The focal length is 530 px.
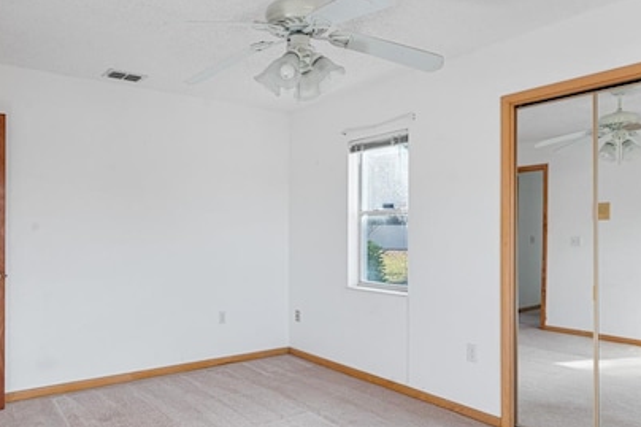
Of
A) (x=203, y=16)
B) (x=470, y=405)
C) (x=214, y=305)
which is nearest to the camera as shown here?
(x=203, y=16)

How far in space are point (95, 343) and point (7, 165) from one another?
1.54 meters

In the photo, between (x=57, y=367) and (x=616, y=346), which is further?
(x=57, y=367)

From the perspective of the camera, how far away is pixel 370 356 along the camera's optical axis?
448 cm

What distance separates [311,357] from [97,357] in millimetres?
1959

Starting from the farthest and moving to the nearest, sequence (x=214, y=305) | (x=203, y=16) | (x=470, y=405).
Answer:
1. (x=214, y=305)
2. (x=470, y=405)
3. (x=203, y=16)

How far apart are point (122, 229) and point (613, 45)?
11.8 feet

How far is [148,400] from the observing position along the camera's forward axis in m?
3.80

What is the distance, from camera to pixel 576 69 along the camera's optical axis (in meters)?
3.20

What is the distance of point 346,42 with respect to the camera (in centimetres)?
243

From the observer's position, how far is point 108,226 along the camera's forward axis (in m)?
4.24

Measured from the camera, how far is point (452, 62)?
389cm

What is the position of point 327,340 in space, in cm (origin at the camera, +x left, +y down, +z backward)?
(-5, 117, -494)

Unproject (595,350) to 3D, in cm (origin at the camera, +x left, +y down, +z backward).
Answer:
(-155, 78, -320)

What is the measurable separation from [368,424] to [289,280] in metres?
2.18

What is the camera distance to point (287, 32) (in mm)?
2390

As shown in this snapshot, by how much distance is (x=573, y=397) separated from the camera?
328 cm

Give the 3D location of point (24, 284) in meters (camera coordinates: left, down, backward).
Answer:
(2.23, 0.54, -3.80)

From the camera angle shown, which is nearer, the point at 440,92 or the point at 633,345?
the point at 633,345

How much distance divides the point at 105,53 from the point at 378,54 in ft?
6.81

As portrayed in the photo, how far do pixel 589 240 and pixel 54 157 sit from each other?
3730 mm

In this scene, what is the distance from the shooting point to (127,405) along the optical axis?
12.1 ft

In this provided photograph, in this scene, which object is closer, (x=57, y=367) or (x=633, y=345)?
(x=633, y=345)
